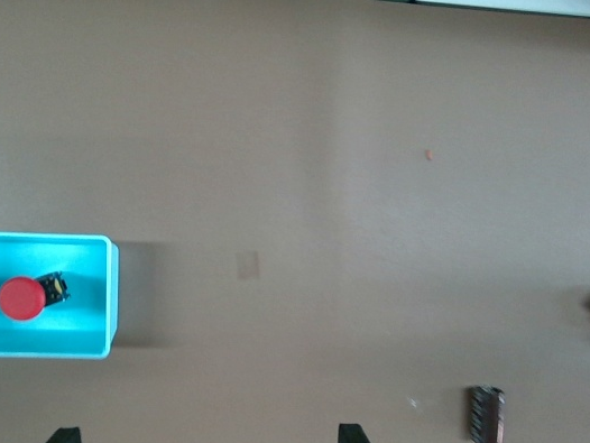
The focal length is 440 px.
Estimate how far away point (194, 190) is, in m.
0.450
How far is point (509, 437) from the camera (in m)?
0.509
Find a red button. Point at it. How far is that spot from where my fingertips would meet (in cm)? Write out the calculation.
Where the fingertips would meet: at (212, 436), depth: about 16.4 cm
Red button: at (20, 295), depth: about 36.4 cm
Ahead = object depth - fingertip depth = 36.4 - 16.4 = 20.0 cm
Right of the fingertips: about -17.4 cm
Down from the fingertips: about -4.2 cm
Distance = sqrt(ahead^2 + right^2 + down^2) = sqrt(20.0^2 + (-17.4)^2 + (-4.2)^2) = 26.8 cm
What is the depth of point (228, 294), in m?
0.464
